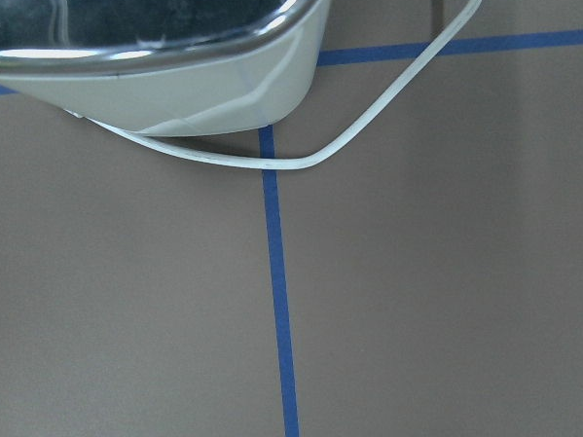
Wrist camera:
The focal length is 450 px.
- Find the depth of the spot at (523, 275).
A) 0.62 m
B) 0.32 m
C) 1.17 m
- B
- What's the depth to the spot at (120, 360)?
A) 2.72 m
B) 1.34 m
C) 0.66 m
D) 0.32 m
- D
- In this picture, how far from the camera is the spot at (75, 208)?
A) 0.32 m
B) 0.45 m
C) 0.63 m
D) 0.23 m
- A
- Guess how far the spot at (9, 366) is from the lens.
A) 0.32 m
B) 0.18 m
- A
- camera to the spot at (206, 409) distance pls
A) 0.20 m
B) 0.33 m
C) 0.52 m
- B
